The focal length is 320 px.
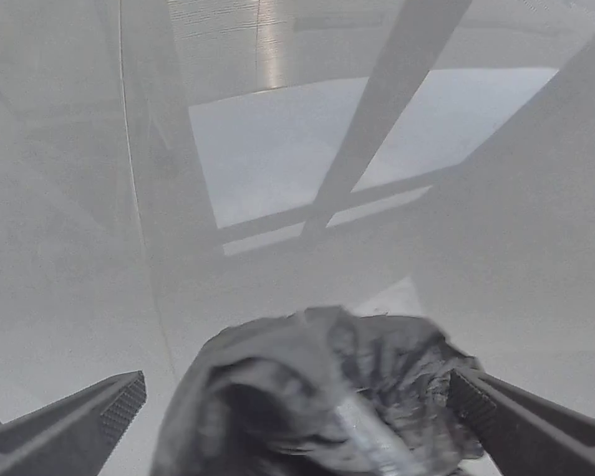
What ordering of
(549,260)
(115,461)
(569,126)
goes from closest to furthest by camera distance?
(115,461) < (549,260) < (569,126)

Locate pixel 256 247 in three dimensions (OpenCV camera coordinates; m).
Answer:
(-0.027, 0.006, 0.209)

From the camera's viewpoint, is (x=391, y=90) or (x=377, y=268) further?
(x=391, y=90)

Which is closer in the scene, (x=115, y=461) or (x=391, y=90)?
(x=115, y=461)

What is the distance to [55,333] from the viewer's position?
0.174m

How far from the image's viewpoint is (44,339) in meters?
0.172

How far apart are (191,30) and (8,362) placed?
321 mm

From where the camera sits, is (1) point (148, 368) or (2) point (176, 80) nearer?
(1) point (148, 368)

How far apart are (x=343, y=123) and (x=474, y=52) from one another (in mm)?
215

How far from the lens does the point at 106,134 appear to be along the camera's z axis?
222 mm

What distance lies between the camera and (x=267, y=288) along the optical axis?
0.663 feet

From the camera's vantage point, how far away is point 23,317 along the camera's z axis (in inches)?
6.81

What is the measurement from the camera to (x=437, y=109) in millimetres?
268

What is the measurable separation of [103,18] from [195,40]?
0.399ft

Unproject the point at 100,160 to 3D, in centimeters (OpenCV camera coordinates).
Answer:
(-15.0, -5.7, 21.5)

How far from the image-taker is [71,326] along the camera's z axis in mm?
177

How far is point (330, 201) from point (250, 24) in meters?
0.206

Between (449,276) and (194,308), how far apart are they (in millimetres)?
175

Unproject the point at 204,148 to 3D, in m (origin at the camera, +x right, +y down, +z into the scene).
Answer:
(-0.069, -0.066, 0.228)

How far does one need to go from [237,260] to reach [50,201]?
150 millimetres

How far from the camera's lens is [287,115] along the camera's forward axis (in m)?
0.246

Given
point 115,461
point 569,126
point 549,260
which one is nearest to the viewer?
point 115,461

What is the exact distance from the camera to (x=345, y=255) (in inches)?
8.44
